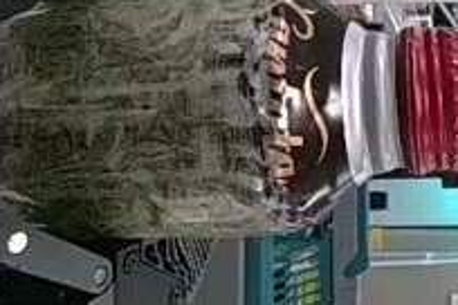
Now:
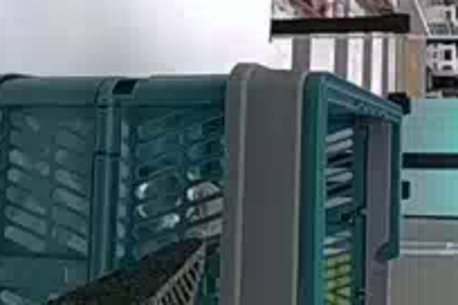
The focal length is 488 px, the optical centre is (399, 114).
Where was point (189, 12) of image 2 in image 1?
hidden
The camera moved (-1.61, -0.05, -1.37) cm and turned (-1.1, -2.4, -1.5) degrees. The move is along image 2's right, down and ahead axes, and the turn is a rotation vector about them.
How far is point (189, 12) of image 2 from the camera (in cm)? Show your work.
Match in image 1: hidden, so can't triangulate
Estimated depth ≈ 60.3 cm
